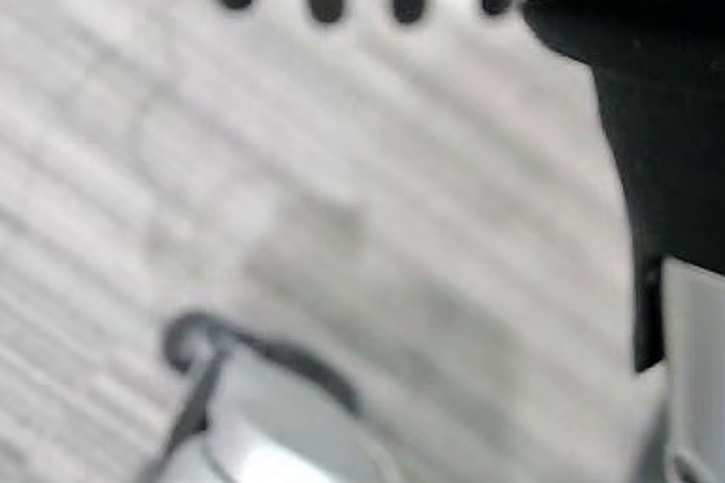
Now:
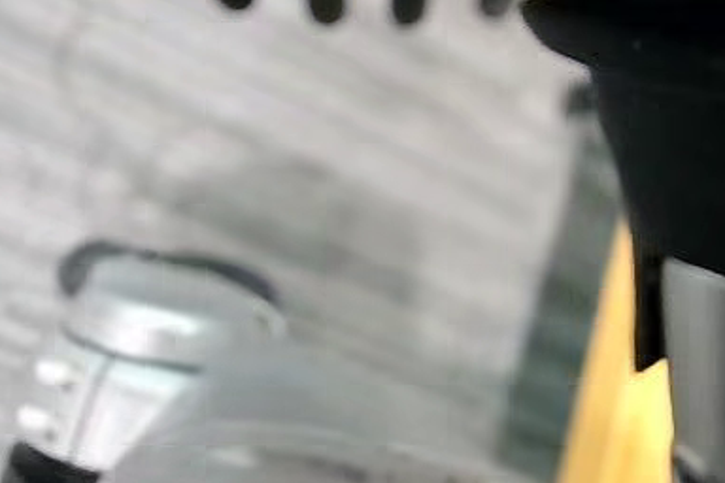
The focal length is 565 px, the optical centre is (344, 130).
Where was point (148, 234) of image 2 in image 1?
[241, 313]
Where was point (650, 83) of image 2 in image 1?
on the gripper
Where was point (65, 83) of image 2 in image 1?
[200, 153]
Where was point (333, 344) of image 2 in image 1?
[410, 469]
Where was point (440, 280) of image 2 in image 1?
[533, 421]
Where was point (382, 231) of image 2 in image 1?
[478, 354]
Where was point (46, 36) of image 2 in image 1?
[192, 107]
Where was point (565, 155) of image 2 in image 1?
hidden
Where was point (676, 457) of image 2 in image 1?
on the gripper
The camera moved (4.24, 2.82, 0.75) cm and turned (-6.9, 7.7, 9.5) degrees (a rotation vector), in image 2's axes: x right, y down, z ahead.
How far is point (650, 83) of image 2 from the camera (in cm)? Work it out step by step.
In image 1: it moves with the camera, so can't triangulate
Estimated depth ≈ 6.1 cm
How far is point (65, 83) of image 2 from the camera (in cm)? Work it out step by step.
In image 1: (200, 153)
Lens distortion: small
With the camera's turn undone = (200, 153) rotated by (6.9, -7.7, -9.5) degrees = (116, 116)
Parallax in x = 116 - 65 = 51 px
Pixels from centre = 116 - 344 = -228 px
Depth = (focal length * move right - pixels from centre * move ahead) / parallax = (565 * 4.24 - (-228) * 0.75) / 51 = (2395.6 - (-171)) / 51 = 2566.6 / 51 = 50.3 cm
